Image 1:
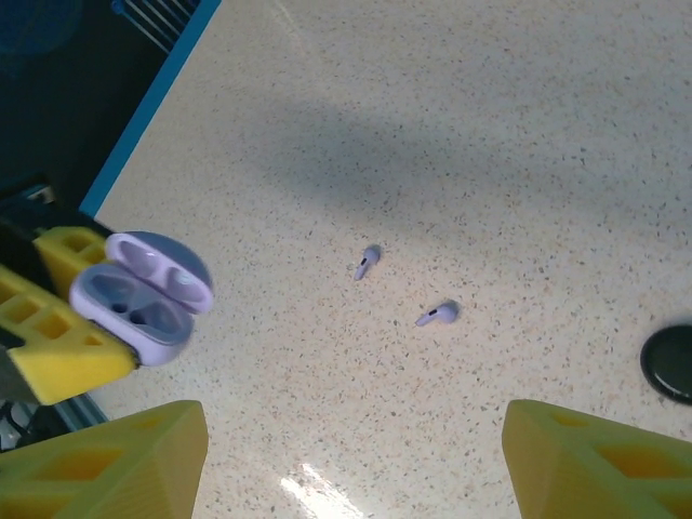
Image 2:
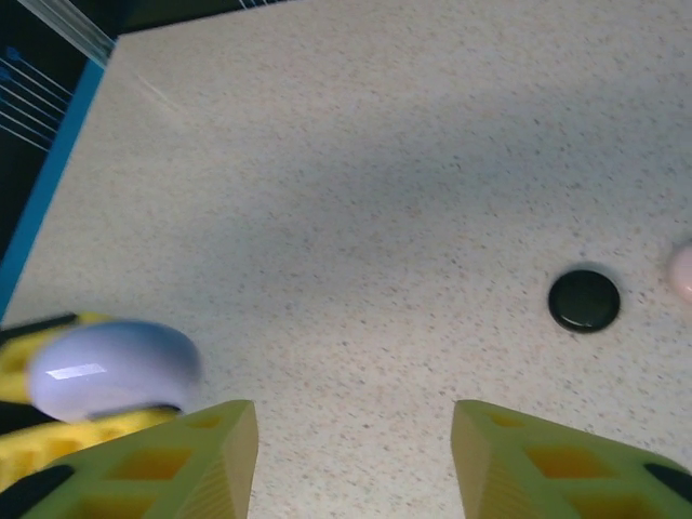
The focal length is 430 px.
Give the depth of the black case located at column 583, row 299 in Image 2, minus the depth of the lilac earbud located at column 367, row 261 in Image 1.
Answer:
-0.071m
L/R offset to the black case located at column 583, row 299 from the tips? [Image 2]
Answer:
0.173m right
